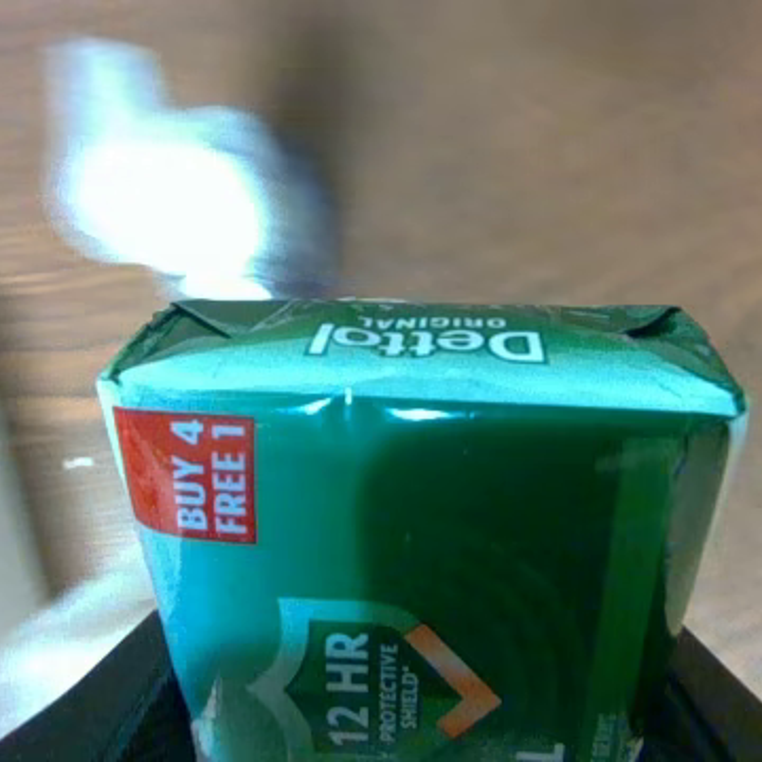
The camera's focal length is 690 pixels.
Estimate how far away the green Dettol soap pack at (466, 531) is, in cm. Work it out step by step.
True size ~ 4.9 cm
Opposite edges: (140, 531), (705, 531)
Apparent size = 705 - 140 = 565 px
Depth = focal length * true size / apparent size = 690 * 4.9 / 565 = 6.0 cm
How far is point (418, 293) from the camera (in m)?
0.344
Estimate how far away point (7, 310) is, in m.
0.357
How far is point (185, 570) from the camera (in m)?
0.061
